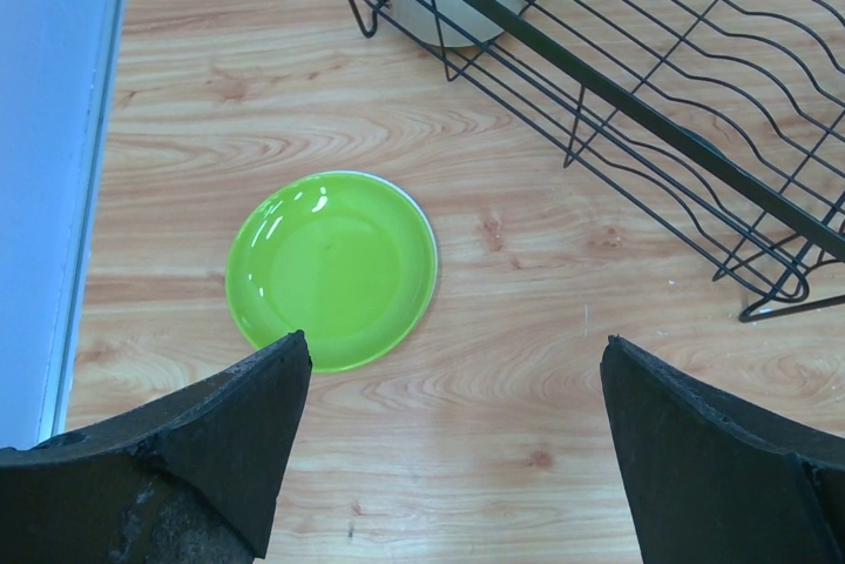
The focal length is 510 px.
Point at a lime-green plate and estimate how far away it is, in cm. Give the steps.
Position in the image: (331, 264)
Edge pixels: (239, 231), (426, 305)
Apparent size = √((426 - 239)² + (305 - 231)²) = 201 px
Real size ≈ 15.2 cm
Distance from the camera = focal length · real size / apparent size = 510 · 15.2 / 201 = 38.6 cm
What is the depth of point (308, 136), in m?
0.420
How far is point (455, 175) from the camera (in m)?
0.406
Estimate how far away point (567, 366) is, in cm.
36.6
